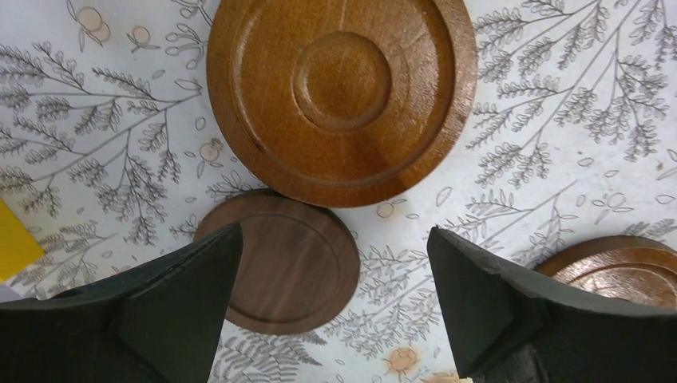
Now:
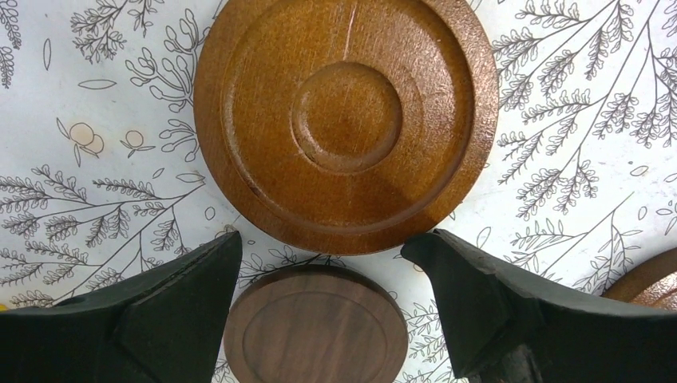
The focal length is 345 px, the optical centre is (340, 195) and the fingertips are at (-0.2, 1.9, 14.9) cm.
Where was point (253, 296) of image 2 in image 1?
[226, 209]
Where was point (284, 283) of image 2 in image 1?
[257, 202]
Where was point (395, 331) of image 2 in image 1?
[349, 268]
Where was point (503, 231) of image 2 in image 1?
[461, 194]
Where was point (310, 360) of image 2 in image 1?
[267, 281]
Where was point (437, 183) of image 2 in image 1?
[421, 143]
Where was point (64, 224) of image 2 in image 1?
[56, 106]
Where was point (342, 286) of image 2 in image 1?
[310, 215]
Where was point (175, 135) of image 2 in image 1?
[181, 40]
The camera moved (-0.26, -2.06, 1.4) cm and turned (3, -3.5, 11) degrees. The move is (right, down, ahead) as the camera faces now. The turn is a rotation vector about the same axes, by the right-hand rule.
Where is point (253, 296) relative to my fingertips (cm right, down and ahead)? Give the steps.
Match in image 1: (226, 209)
Lens distortion: small
With the camera's turn undone = (226, 209) rotated by (-3, 3.5, -11) degrees = (255, 246)
Shift in y = 246 - 296 = -50 px
Pixels from centre = 246 - 195 = 51 px
Depth = (focal length * move down - pixels from centre * move ahead) / shift = (345 * (-2.06) - 51 * 1.4) / (-50) = (-710.7 - 71.4) / (-50) = -782.1 / (-50) = 15.6 cm
Right of the camera = (x - centre x) * depth / focal length = (253 - 340) * 15.6 / 345 = -3.9 cm
Down from the camera = (y - centre y) * depth / focal length = (296 - 195) * 15.6 / 345 = 4.6 cm
From the fingertips = (right, down, depth) - fingertips = (-3.9, 4.6, 15.6) - (-0.2, 1.9, 14.9) = (-3.7, 2.7, 0.7) cm
Is that point where the fingertips would close? no
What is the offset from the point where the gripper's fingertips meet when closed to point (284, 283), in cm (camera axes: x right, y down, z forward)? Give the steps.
Match in image 1: (257, 202)
Lens distortion: small
With the camera's turn undone = (257, 202) rotated by (-3, 3.5, -11) degrees = (283, 233)
Shift in y = 233 - 283 = -50 px
Pixels from centre = 233 - 195 = 38 px
Depth = (focal length * move down - pixels from centre * move ahead) / shift = (345 * (-2.06) - 38 * 1.4) / (-50) = (-710.7 - 53.2) / (-50) = -763.9 / (-50) = 15.3 cm
Right of the camera = (x - centre x) * depth / focal length = (284 - 340) * 15.3 / 345 = -2.5 cm
Down from the camera = (y - centre y) * depth / focal length = (283 - 195) * 15.3 / 345 = 3.9 cm
From the fingertips = (right, down, depth) - fingertips = (-2.5, 3.9, 15.3) - (-0.2, 1.9, 14.9) = (-2.3, 2.0, 0.4) cm
Is that point where the fingertips would close? maybe
